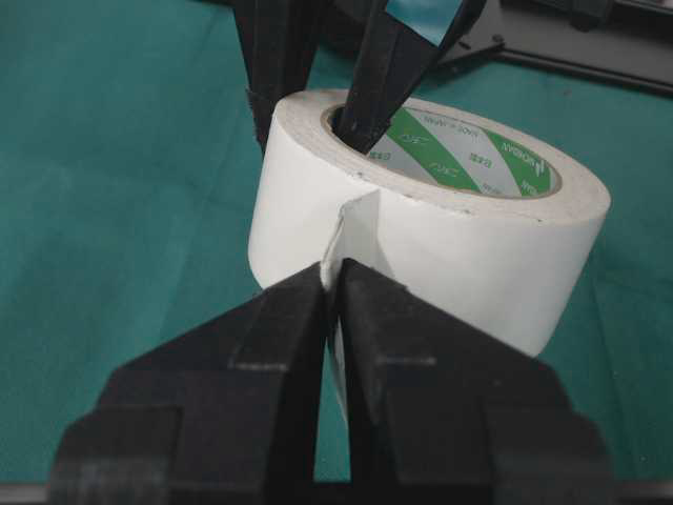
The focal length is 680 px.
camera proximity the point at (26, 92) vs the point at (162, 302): the point at (162, 302)
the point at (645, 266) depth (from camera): 411 millimetres
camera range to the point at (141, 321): 337 millimetres
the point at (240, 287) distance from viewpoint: 360 millimetres
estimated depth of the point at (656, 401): 343 millimetres
